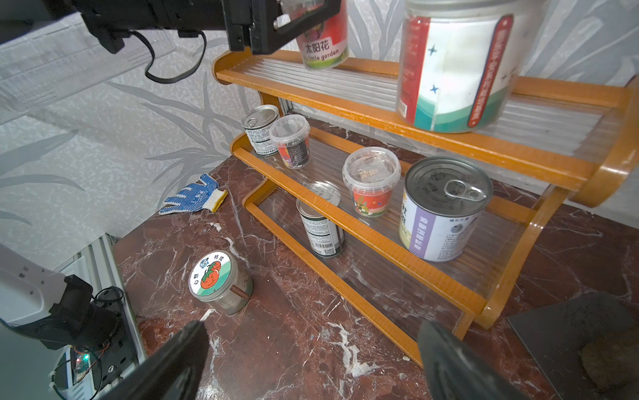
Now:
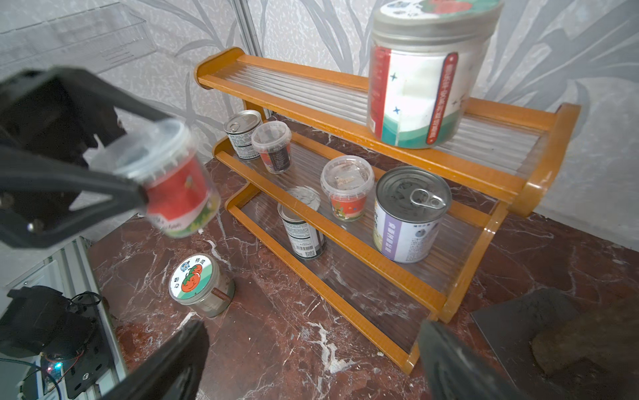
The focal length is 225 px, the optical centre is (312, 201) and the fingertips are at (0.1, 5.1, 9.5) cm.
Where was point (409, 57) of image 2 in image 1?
[452, 25]
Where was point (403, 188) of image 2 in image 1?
[435, 180]
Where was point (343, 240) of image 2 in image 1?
[366, 236]
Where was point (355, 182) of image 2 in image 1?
[380, 175]
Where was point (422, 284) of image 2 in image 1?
[456, 284]
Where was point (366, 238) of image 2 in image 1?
[392, 235]
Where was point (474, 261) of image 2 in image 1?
[519, 259]
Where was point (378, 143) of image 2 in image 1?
[410, 129]
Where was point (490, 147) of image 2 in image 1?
[544, 129]
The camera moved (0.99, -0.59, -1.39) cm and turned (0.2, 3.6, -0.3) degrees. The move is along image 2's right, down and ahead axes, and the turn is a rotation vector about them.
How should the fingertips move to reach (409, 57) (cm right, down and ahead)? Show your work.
Match in image 1: (452, 25)
Lens distortion: small
With the camera's turn undone = (452, 25) rotated by (-0.2, -3.6, 0.3) degrees = (434, 33)
Disparity in x = 434 - 409 = 25 px
Pixels from centre = 434 - 312 = 122 px
Depth = (focal length × move right - pixels from centre × move ahead) / disparity = (225 × 0.99 - 122 × (-1.39)) / 25 = (222.75 - (-169.58)) / 25 = 392.33 / 25 = 15.7 cm
Right of the camera ≈ 6.8 cm
Down from the camera ≈ -9.4 cm
From the fingertips = (right, down, depth) - fingertips = (6.8, -9.4, 15.7) - (0.1, 5.1, 9.5) = (6.7, -14.5, 6.2) cm
Between the fingers? no
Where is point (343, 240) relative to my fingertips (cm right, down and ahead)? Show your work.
Match in image 1: (366, 236)
Lens distortion: small
With the camera's turn undone = (366, 236) rotated by (-0.2, -3.6, 0.3) degrees = (351, 237)
Disparity in x = 351 - 343 = 8 px, too small to triangulate
Depth by eye ≈ 30.7 cm
Right of the camera ≈ 4.2 cm
Down from the camera ≈ 5.0 cm
From the fingertips = (right, down, depth) - fingertips = (4.2, 5.0, 30.7) - (0.1, 5.1, 9.5) = (4.1, -0.1, 21.2) cm
Between the fingers? no
